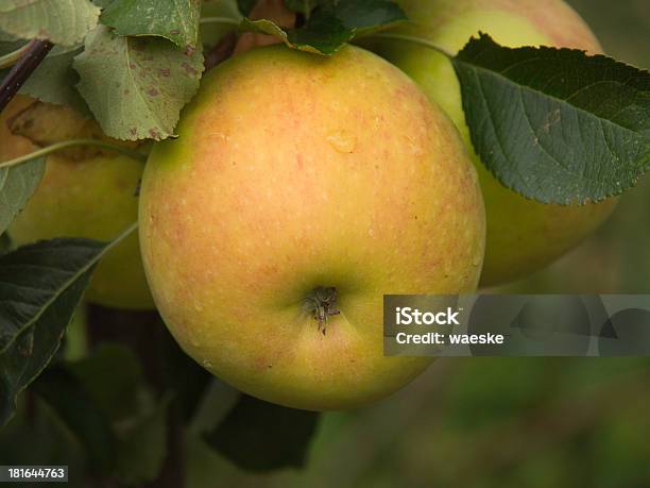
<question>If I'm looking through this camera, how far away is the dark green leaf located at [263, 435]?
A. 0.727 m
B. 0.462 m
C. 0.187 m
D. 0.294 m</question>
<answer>B.</answer>
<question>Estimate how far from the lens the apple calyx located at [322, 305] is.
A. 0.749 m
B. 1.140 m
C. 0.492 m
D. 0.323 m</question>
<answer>D.</answer>
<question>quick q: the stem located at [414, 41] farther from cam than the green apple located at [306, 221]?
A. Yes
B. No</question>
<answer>A.</answer>
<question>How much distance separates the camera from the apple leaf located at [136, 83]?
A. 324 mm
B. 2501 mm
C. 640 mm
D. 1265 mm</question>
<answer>A.</answer>
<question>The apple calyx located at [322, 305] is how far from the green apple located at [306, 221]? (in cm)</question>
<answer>2.3 cm</answer>
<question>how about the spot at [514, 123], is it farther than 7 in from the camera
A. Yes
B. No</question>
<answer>A.</answer>
